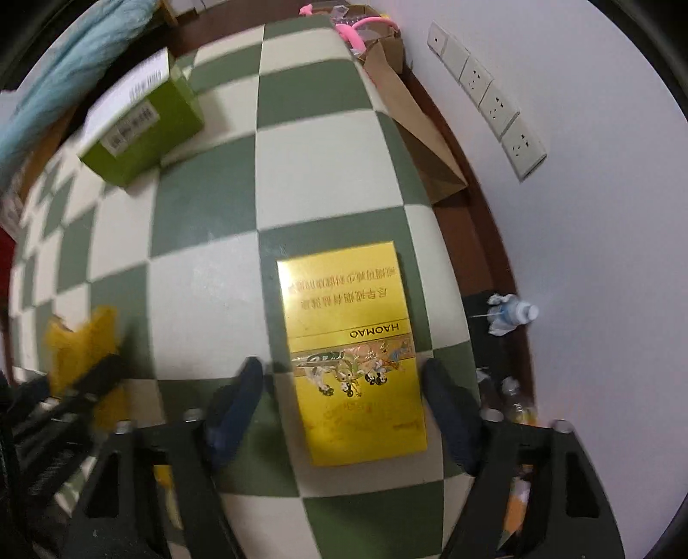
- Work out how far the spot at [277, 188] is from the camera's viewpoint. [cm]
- 13.7 cm
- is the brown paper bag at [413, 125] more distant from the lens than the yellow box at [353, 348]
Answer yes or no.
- Yes
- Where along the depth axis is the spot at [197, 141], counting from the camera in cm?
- 14.9 cm
